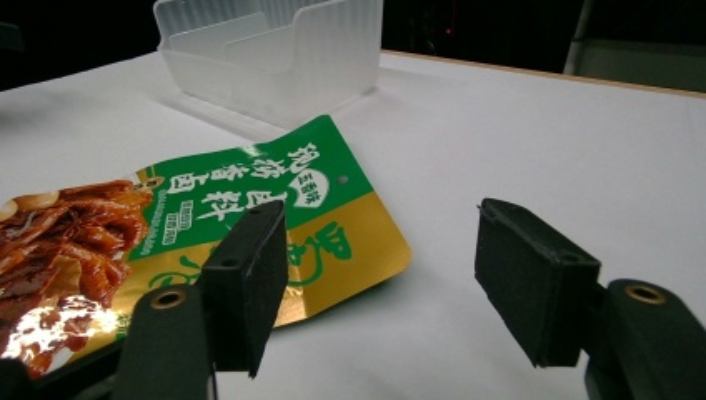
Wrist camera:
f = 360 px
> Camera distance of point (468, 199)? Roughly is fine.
22 cm.
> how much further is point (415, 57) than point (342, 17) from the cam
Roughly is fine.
17 cm.
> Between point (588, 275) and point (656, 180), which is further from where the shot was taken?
Point (656, 180).
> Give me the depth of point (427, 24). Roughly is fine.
189 cm.
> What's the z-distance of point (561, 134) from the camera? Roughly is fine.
28 cm.
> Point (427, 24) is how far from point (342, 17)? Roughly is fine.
181 cm.
